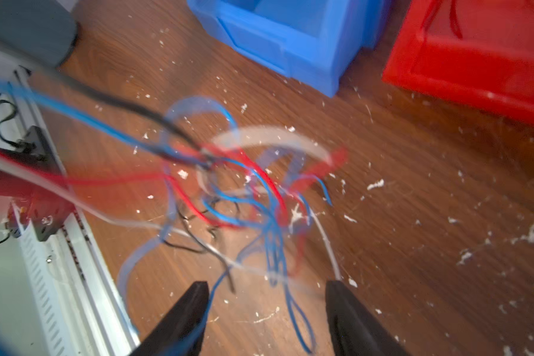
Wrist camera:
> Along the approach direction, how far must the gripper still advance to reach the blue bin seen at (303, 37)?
105 millimeters
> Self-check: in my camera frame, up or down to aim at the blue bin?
up
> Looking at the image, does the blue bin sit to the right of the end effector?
yes
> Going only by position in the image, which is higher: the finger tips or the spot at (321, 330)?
the finger tips
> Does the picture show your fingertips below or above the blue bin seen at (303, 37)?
below
